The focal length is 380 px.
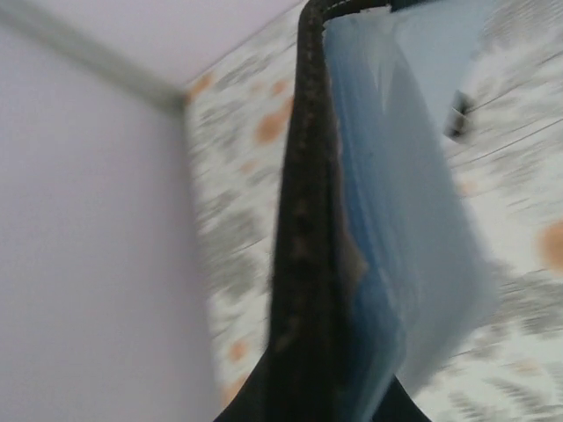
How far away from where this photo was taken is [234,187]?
46.6cm

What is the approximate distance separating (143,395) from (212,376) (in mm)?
88

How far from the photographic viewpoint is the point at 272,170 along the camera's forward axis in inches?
17.26

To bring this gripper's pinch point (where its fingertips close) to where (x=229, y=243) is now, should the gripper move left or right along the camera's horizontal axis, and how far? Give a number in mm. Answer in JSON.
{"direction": "left", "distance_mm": 70}

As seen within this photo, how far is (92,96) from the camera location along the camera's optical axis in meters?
0.479

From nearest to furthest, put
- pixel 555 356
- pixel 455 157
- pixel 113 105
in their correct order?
pixel 555 356
pixel 455 157
pixel 113 105

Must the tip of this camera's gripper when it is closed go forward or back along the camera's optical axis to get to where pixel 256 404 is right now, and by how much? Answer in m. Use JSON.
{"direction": "back", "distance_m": 0.038}

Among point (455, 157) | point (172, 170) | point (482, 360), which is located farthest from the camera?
point (172, 170)

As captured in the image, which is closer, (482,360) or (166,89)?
(482,360)

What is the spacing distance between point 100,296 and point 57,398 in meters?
0.093

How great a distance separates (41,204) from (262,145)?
22.9cm

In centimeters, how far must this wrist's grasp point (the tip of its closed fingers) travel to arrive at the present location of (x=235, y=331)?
33.9

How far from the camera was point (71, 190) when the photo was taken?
40.9 centimetres

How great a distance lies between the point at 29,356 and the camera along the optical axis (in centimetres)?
32.1

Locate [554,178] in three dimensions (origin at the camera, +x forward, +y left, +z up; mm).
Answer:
(271, -209, 25)

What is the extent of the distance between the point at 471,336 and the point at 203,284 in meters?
0.329

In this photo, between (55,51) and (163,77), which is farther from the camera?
(163,77)

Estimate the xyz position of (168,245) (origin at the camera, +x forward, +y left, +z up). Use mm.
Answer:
(482, 137, -43)

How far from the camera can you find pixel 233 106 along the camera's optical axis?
504mm

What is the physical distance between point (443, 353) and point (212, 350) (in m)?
0.279

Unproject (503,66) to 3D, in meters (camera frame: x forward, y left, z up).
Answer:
(0.313, -0.194, 0.126)

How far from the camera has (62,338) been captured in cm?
34.6

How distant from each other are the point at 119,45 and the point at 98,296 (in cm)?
31.8

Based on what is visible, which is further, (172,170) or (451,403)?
(172,170)

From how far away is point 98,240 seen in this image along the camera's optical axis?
1.346 ft

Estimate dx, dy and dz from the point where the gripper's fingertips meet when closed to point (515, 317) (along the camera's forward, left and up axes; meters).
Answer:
(0.171, -0.163, -0.045)

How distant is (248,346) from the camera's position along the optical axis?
0.399m
